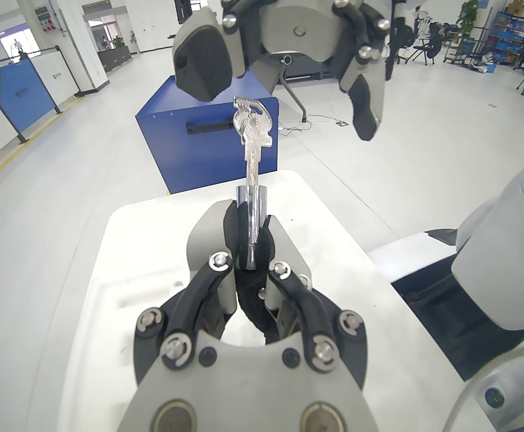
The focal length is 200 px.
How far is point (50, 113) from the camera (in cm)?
369.6
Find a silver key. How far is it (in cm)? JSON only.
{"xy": [254, 126], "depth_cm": 12.4}
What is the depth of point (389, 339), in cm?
30.0
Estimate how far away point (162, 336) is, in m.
0.068
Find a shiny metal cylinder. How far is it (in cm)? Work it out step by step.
Position in the image: (255, 195)
Opposite edges: (251, 185), (251, 269)
Apparent span = 269 - 185 = 84 px
Actual span ~ 4.9 cm
Distance = focal length * actual span / apparent span = 200 * 4.9 / 84 = 11.7 cm
